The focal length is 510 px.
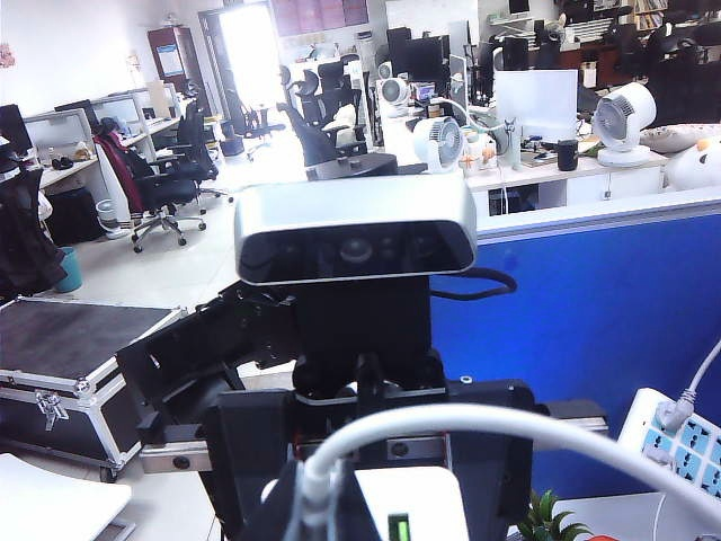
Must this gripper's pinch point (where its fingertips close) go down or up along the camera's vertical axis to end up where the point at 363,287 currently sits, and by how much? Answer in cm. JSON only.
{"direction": "up", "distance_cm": 3.0}

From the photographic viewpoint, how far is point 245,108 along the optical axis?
5.06 m

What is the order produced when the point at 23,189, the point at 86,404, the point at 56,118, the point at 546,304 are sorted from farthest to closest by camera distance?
the point at 56,118 > the point at 23,189 > the point at 86,404 > the point at 546,304

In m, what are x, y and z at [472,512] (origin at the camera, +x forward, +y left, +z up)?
(0.176, -0.036, -0.083)

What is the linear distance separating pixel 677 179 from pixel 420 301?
84.06 inches

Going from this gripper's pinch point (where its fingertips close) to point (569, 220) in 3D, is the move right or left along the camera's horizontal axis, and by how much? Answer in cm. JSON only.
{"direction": "right", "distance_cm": 23.9}

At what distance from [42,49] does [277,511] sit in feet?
15.50

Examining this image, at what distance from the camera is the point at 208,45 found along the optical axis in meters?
4.88

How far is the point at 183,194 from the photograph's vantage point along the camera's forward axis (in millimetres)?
4049

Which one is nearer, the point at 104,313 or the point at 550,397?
the point at 550,397

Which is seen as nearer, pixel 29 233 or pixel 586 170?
pixel 586 170

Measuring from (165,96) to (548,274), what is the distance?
4559mm

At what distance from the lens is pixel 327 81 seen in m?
3.84

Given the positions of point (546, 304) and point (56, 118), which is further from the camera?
point (56, 118)

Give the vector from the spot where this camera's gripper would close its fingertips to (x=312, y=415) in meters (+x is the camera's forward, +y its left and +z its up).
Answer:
(0.098, 0.012, -0.018)

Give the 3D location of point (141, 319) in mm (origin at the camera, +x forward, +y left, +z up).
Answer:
(2078, 911, -205)

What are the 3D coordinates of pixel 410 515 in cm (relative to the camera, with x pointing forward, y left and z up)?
(11.5, -1.0, -5.5)

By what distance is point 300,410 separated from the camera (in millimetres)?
194

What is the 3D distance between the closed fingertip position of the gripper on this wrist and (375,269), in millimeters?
81

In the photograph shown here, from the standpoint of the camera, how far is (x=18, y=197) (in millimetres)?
2963

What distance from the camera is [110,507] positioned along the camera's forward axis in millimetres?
1521

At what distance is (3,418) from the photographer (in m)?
1.89

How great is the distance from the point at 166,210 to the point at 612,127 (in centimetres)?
336.1

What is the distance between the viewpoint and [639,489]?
29.95 inches

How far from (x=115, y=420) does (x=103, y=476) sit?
0.20m

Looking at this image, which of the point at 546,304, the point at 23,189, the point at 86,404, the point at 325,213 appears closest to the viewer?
the point at 325,213

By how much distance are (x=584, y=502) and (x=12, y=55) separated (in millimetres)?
4390
